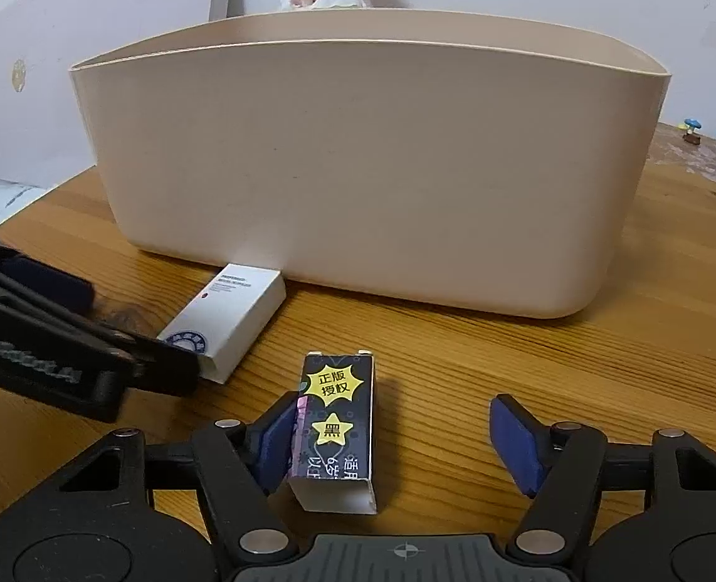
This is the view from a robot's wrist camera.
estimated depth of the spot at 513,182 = 0.153 metres
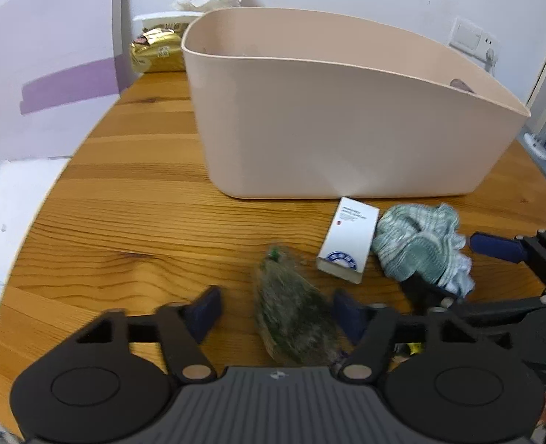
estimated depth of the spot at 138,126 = 0.281 metres
